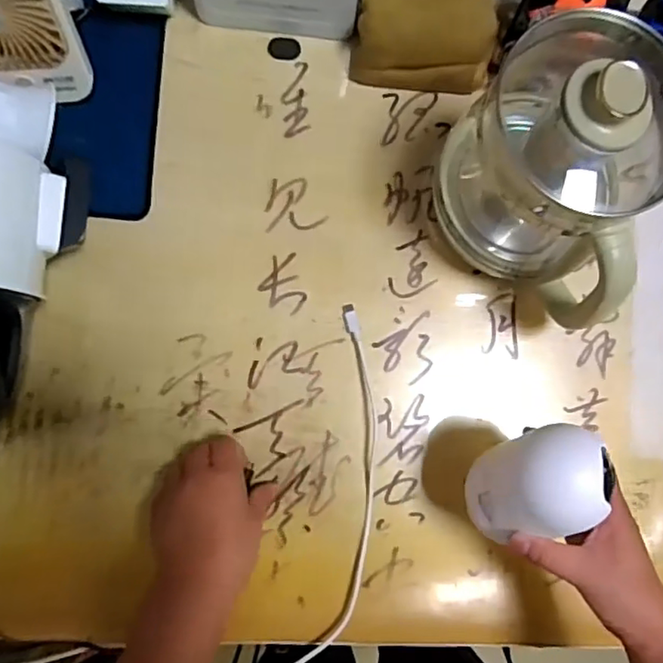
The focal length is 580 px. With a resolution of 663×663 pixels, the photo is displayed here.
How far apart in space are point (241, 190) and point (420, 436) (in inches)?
10.42

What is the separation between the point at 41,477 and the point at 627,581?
441 millimetres

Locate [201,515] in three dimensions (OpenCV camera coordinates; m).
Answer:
(-0.089, 0.130, 0.421)

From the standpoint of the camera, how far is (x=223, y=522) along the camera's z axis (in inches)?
16.48

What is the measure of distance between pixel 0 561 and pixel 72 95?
373 mm

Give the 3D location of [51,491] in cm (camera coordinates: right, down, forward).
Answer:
(-21.8, 12.8, 48.7)

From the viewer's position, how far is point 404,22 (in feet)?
1.597

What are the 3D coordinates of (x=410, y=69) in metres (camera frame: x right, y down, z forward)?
(0.070, -0.225, 0.502)

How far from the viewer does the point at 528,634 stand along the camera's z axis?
48.0 centimetres

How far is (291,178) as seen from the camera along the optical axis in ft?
1.721

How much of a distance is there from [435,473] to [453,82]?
341mm

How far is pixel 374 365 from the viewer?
1.660 ft

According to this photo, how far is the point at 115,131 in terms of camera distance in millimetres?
511

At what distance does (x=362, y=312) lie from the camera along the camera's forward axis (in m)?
0.509

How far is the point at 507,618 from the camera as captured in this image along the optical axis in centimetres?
48.4

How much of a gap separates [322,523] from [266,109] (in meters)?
0.362

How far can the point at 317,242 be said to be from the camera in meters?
0.517

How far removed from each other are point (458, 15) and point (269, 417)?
0.374 m
